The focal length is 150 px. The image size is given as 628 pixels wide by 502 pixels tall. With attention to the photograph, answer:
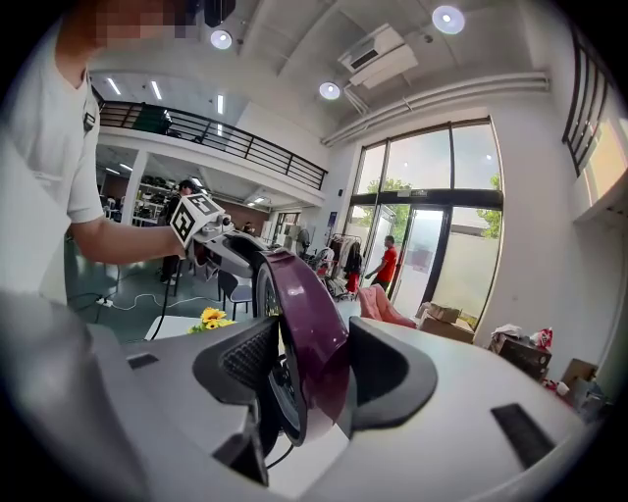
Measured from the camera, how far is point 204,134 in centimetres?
289.2

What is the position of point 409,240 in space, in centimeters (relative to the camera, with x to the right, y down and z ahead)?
(193.4, -9.9, 272.5)

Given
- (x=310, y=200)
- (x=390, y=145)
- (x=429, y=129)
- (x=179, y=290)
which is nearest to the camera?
(x=179, y=290)

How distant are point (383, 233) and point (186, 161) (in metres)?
5.37

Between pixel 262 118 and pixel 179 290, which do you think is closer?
pixel 179 290

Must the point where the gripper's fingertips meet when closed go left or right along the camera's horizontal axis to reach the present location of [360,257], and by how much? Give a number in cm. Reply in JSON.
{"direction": "right", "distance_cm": 102.2}

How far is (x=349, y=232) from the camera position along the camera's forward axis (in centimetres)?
408.8

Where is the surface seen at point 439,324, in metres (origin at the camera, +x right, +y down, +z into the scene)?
(1.190, 0.752, 1.075)

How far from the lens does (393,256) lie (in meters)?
2.86

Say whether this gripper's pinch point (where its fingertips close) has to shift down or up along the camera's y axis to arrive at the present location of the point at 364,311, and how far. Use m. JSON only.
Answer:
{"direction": "down", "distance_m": 0.635}

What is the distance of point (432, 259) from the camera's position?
7.518 feet

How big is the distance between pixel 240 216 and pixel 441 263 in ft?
25.00

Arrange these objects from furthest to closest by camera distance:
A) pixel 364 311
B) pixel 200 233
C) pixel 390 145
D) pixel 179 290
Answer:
pixel 390 145
pixel 179 290
pixel 364 311
pixel 200 233

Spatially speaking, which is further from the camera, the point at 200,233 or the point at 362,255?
the point at 362,255

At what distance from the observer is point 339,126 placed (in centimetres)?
457.1

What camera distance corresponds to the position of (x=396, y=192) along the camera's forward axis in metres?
3.02

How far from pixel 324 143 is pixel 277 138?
1735 millimetres

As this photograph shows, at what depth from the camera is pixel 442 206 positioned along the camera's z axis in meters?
2.23

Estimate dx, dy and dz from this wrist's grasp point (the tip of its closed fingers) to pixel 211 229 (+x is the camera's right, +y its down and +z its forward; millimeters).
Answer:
(-181, -82, 132)

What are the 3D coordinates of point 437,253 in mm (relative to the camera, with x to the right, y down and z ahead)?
(2183, 141, 2208)

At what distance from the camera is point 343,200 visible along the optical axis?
407.7 cm

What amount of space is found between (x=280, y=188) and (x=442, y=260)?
4269mm

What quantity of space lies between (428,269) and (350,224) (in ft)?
7.71

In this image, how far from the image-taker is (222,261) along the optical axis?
208 millimetres

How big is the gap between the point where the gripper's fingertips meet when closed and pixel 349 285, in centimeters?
335.9

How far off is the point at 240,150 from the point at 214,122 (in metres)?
1.21

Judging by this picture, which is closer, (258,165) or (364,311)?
(364,311)
